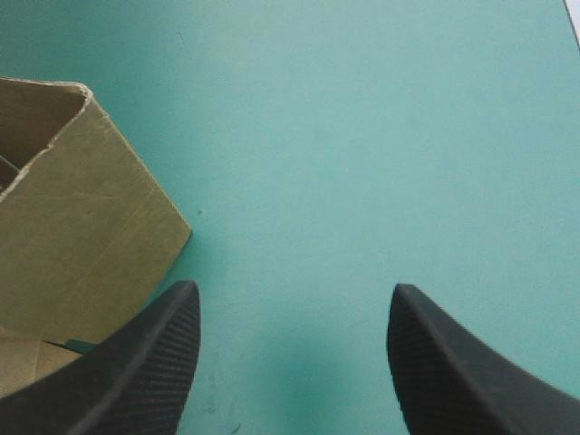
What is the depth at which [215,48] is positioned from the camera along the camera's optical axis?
1.322 ft

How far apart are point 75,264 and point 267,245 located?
0.147m

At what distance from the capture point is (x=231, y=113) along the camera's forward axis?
1.251ft

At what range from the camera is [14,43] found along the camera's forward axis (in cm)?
41.6

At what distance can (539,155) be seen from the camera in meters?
0.359

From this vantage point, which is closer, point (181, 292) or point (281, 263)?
point (181, 292)

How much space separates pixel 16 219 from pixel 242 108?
229 millimetres

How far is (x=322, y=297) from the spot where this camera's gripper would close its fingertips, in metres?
0.213

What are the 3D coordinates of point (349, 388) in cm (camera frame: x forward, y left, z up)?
(31.1, -4.2, -13.2)

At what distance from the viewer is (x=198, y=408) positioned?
1.007 ft

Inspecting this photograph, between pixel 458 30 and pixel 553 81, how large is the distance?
90 mm

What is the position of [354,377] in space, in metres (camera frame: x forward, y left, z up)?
(0.313, -0.046, -0.126)

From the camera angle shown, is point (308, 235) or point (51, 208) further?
point (308, 235)

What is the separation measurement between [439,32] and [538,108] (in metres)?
0.106

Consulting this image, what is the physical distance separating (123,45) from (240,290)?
0.813 feet

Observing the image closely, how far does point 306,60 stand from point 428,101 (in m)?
0.110

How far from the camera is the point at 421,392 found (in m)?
0.096

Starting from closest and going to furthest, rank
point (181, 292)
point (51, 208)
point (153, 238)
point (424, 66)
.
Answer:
point (181, 292) < point (51, 208) < point (153, 238) < point (424, 66)

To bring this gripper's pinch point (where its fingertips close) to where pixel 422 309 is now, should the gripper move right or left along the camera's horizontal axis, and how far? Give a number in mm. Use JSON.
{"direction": "right", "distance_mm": 29}

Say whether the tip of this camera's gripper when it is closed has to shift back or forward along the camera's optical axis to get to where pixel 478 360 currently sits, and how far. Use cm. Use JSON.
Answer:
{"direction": "back", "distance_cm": 4.0}

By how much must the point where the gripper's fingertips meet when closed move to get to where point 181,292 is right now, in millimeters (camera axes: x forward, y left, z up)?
(-14, 27, 9)

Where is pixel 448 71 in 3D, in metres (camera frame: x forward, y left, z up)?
(0.386, -0.136, 0.108)

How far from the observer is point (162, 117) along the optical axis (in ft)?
1.257

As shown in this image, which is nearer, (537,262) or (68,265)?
(68,265)

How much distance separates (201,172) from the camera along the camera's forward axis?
365 millimetres

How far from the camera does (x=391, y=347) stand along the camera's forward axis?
0.119 m

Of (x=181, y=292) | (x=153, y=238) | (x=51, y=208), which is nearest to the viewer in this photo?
(x=181, y=292)
